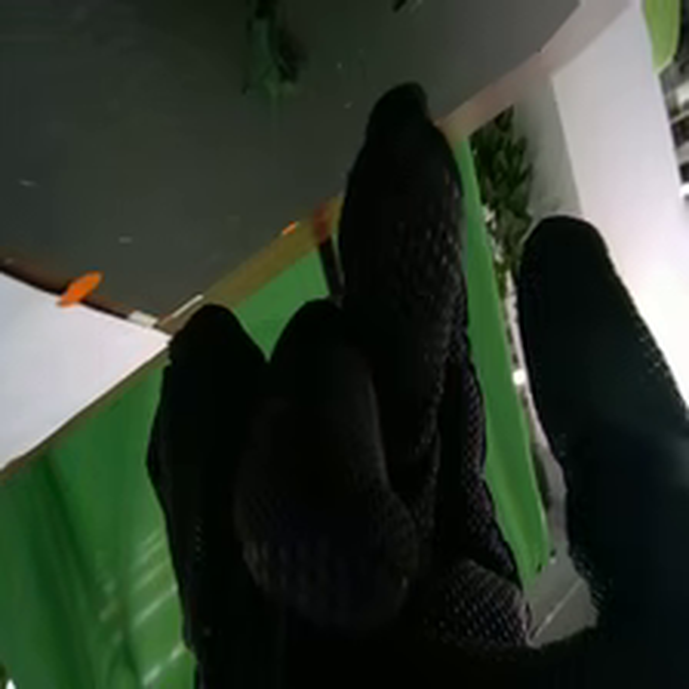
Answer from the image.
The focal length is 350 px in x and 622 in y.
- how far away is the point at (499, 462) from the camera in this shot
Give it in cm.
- 135.2 cm or so.
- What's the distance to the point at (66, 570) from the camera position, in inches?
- 43.1 in or so.
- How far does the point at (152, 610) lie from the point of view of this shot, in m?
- Depth: 1.145 m.
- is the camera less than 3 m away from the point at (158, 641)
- Yes
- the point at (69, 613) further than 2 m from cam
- No
